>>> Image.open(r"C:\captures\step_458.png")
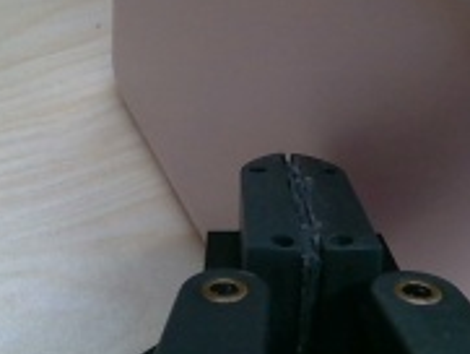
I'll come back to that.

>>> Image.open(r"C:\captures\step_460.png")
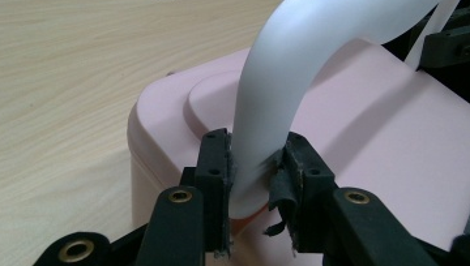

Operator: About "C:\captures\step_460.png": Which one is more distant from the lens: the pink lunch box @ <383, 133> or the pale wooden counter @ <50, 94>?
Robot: The pale wooden counter
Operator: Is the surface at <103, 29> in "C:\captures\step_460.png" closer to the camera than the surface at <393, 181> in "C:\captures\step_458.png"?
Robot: Nope
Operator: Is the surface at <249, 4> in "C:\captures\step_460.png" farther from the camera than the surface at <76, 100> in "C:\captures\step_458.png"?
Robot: Yep
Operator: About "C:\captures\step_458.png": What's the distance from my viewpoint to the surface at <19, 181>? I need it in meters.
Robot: About 0.183 meters
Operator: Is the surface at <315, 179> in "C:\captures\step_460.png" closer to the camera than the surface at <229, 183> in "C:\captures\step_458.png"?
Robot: Yep
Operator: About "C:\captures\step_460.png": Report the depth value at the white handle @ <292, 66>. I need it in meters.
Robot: About 0.082 meters
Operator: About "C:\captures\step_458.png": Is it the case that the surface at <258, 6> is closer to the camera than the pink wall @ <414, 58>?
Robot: Nope
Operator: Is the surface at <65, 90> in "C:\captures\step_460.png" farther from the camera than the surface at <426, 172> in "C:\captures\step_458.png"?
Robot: Yep
